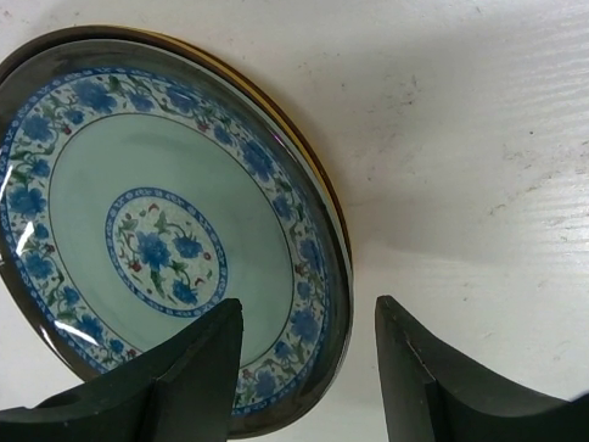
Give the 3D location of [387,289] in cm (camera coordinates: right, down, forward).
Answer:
(3.4, 2.5, 17.4)

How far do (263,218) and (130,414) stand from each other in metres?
0.097

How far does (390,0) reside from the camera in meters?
0.137

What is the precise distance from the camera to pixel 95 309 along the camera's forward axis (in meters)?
0.209

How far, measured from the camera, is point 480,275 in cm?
16.0

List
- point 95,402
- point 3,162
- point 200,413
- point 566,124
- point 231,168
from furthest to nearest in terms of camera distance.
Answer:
point 3,162 → point 231,168 → point 566,124 → point 200,413 → point 95,402

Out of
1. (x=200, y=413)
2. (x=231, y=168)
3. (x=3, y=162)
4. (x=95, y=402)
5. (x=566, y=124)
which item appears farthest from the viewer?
(x=3, y=162)

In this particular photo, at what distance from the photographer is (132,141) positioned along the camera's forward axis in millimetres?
168

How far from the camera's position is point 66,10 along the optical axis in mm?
174

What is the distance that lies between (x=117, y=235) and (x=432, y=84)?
0.417 ft

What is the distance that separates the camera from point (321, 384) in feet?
0.551

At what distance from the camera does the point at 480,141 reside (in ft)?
0.471

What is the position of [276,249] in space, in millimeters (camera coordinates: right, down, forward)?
(-6, 9, 161)

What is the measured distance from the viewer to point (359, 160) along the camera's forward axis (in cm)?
15.9

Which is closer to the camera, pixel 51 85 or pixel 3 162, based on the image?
pixel 51 85

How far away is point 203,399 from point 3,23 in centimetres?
16.4

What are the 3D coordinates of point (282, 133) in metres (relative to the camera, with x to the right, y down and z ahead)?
(-0.003, -0.025, 0.138)

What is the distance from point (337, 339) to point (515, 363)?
0.069 meters

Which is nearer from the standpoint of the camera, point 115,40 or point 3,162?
point 115,40

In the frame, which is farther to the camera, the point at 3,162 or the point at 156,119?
the point at 3,162

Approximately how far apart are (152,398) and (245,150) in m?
0.090

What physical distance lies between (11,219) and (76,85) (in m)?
0.069

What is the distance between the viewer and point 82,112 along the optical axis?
169mm
